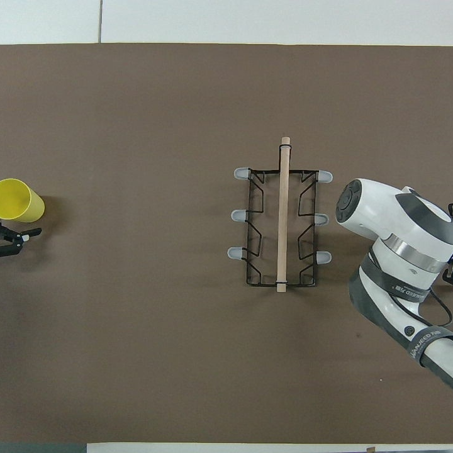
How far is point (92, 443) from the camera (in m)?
0.808
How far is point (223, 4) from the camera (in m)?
0.914
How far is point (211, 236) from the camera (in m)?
0.853
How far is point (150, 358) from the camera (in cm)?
83.3
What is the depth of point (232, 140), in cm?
87.9
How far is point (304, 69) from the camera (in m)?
0.893
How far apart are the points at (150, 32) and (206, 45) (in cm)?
12.7
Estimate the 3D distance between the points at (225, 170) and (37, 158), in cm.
38.4
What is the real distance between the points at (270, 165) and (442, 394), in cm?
55.3
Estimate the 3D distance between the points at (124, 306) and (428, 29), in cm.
84.5
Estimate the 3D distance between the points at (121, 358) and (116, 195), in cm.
31.9
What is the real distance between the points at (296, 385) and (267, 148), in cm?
47.0
